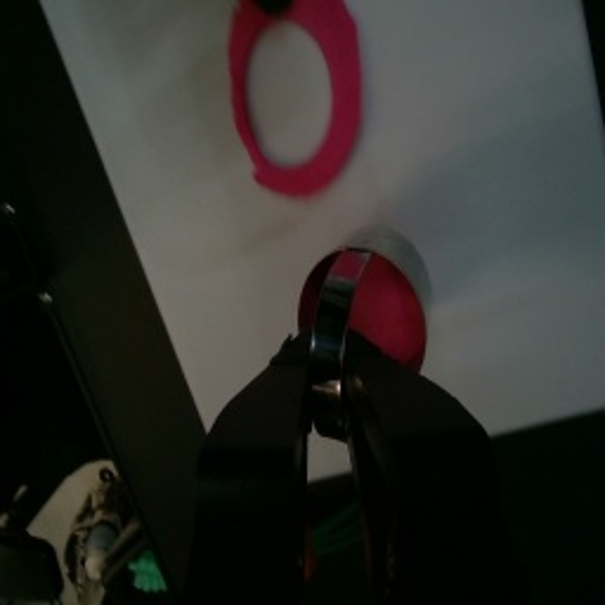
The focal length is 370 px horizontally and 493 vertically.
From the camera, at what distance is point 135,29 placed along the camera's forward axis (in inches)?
9.12

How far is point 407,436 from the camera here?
0.075 metres

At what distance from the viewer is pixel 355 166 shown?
0.685 ft

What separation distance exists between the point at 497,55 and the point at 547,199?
59 mm

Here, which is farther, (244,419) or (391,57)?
(391,57)

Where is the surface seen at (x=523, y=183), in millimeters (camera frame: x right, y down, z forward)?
(113, -46, 187)

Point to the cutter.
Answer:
(386, 313)

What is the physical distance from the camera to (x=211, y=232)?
0.248 meters

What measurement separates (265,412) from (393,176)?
15.0cm

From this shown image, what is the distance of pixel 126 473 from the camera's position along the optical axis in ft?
1.124

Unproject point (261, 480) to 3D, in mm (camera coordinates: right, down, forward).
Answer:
(-8, 25, 70)

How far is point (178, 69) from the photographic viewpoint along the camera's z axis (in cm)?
22.9

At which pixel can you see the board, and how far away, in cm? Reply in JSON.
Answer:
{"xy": [471, 142], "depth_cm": 19.0}

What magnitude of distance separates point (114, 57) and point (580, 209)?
28.2cm

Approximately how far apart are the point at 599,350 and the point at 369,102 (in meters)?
0.159

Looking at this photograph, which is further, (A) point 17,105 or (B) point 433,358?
(A) point 17,105

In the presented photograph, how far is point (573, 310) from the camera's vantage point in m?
0.195

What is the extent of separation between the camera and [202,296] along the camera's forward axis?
0.264m

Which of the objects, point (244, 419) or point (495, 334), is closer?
point (244, 419)
